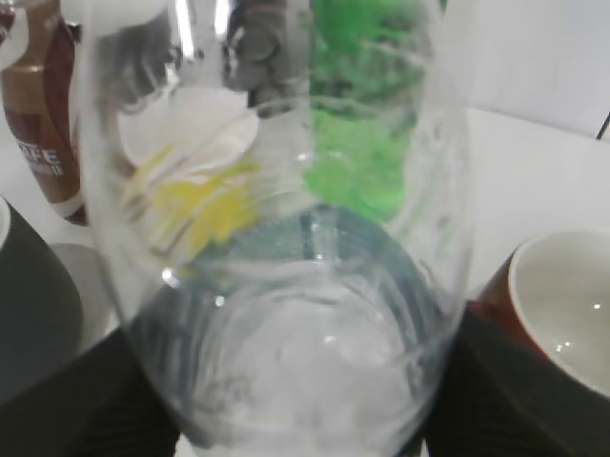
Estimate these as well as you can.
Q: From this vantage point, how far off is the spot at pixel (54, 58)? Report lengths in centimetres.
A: 24.7 cm
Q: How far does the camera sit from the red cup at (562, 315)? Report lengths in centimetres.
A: 22.0 cm
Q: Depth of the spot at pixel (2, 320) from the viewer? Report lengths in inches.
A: 7.2 in
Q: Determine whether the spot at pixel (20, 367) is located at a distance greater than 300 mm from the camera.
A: nope
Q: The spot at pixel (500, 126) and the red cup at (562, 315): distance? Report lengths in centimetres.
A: 22.0 cm
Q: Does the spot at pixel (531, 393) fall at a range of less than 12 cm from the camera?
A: yep
